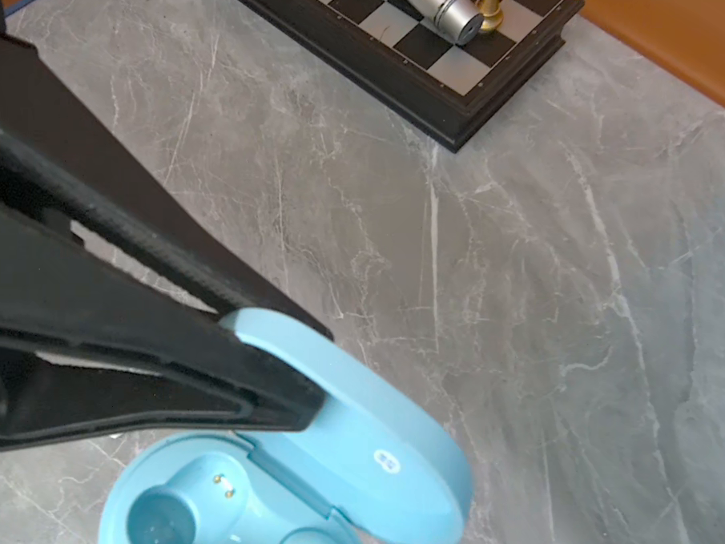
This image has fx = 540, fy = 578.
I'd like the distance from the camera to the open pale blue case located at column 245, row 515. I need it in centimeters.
10.3 centimeters or so.

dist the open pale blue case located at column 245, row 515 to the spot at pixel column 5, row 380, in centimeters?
Somewhere around 5.4 centimeters.

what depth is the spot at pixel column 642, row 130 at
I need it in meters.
Maybe 0.491 meters.

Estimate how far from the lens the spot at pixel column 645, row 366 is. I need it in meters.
0.395 meters from the camera.

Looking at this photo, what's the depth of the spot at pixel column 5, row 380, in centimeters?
It's about 9.4 centimeters away.

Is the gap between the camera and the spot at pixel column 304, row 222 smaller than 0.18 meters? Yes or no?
No

